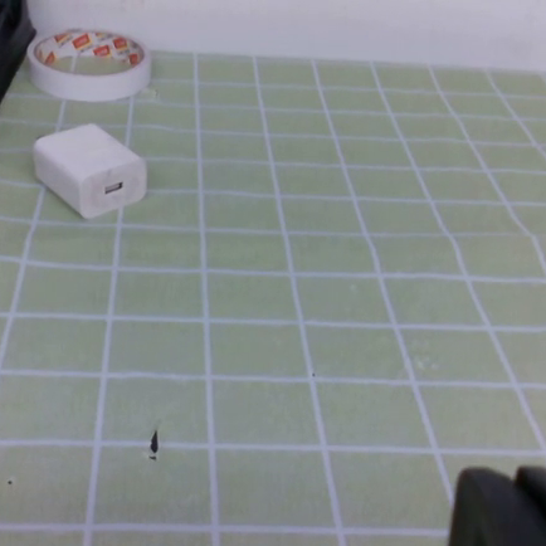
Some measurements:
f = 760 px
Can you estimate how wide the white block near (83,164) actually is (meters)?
Approx. 0.065 meters.
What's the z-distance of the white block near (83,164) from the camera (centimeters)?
Approx. 45.5 centimeters.
